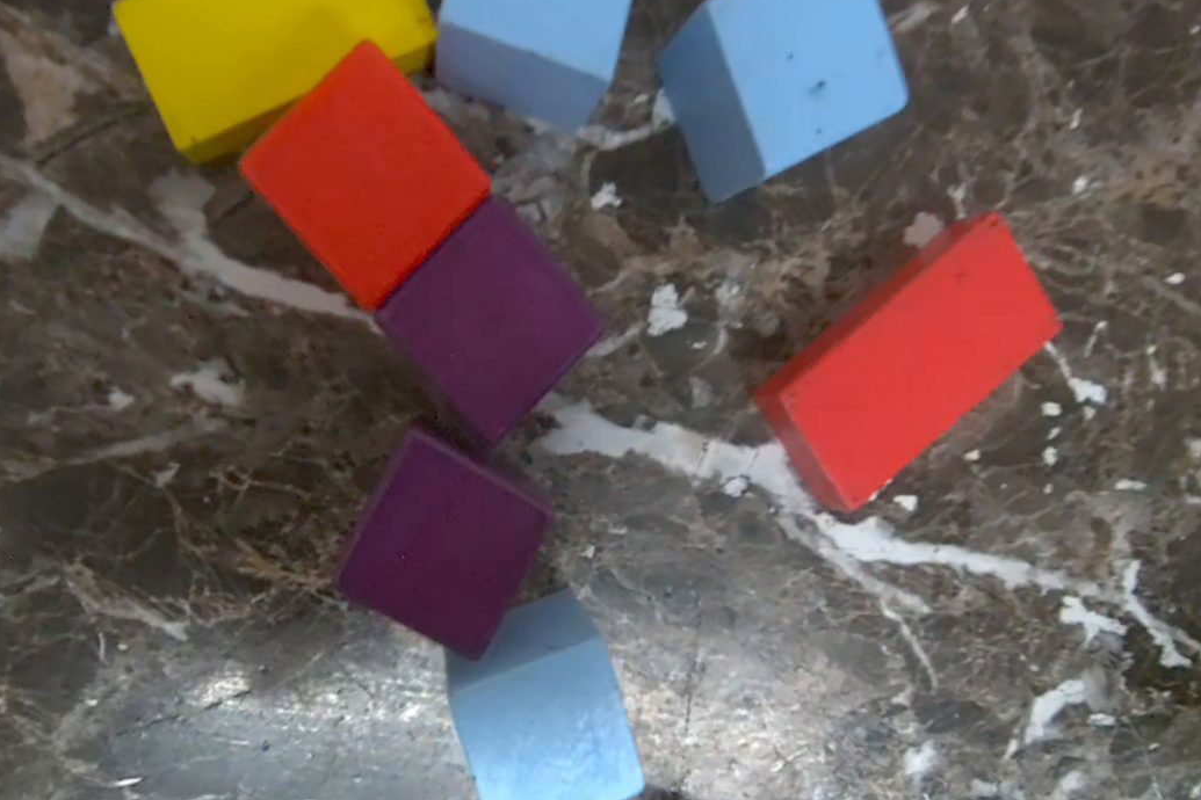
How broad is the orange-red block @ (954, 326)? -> 31 millimeters
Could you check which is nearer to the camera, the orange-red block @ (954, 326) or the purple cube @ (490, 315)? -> The purple cube
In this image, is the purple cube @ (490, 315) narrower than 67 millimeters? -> Yes
